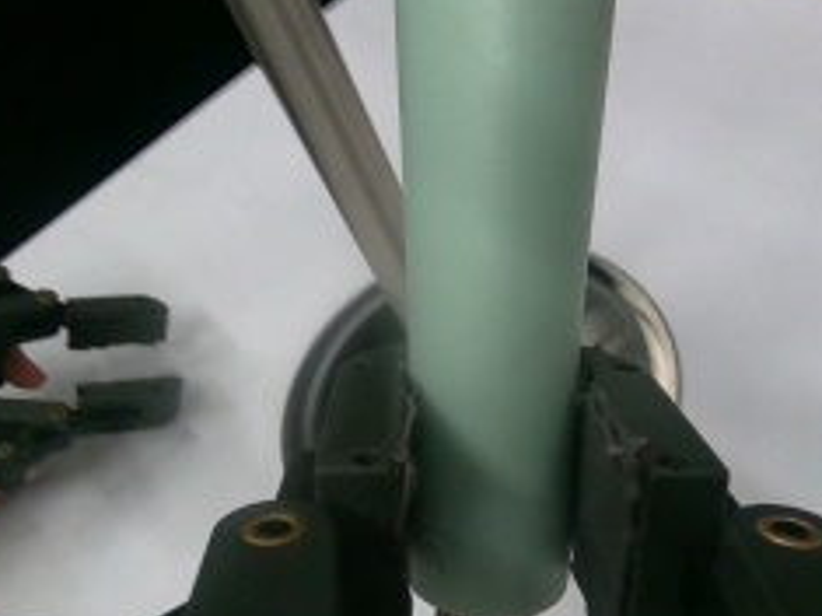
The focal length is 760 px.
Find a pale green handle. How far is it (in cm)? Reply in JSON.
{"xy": [501, 19], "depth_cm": 7.4}
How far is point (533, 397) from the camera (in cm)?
9.0
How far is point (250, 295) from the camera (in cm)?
35.2
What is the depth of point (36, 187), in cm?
109.0
